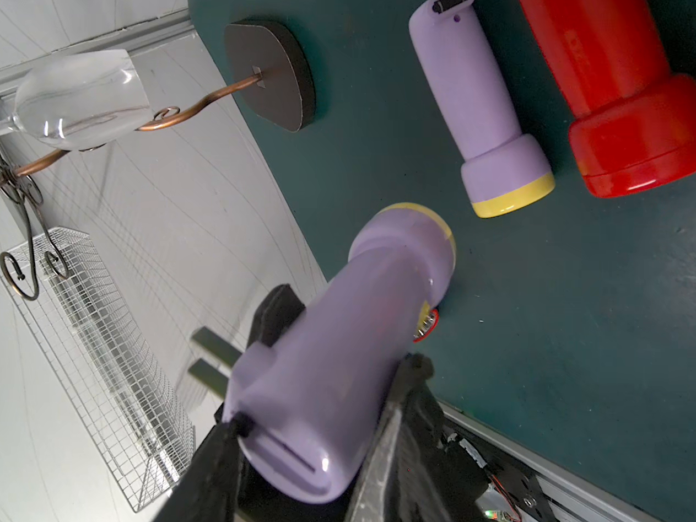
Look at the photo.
Let me know the depth of the surface at (x=393, y=35).
Options: 13.0 cm | 40.5 cm | 27.7 cm | 19.0 cm
Answer: 27.7 cm
does the surface at (x=24, y=352) exceed 30 cm in distance from the camera
Options: Yes | No
Answer: Yes
Let me know the depth of the surface at (x=462, y=501).
Options: 14.0 cm | 6.8 cm | 3.3 cm
Answer: 6.8 cm
How far back from the lens is the surface at (x=73, y=505)?
Options: 62.4 cm | 258.7 cm | 127.0 cm
Answer: 62.4 cm
